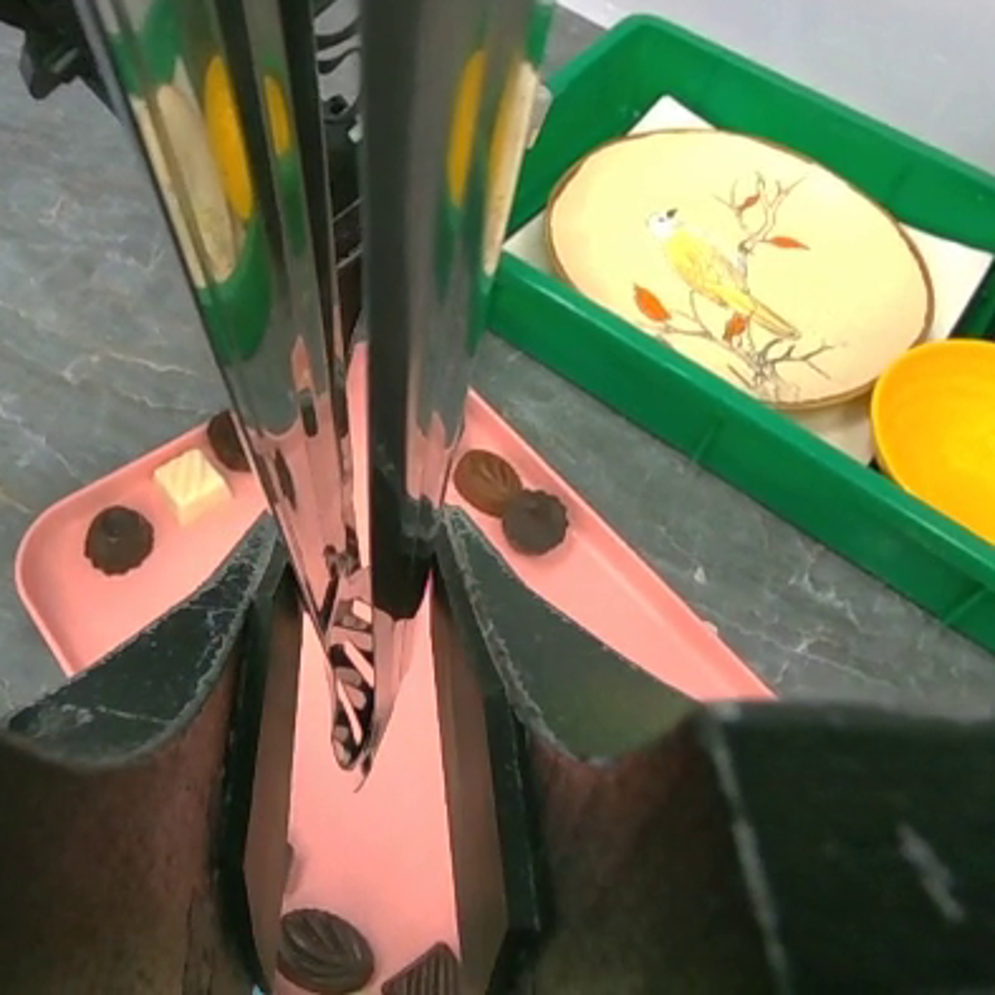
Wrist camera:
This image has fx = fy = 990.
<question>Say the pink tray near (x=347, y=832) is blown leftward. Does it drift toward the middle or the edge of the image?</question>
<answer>The edge</answer>
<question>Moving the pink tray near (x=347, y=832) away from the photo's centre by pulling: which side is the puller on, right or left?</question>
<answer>Left</answer>
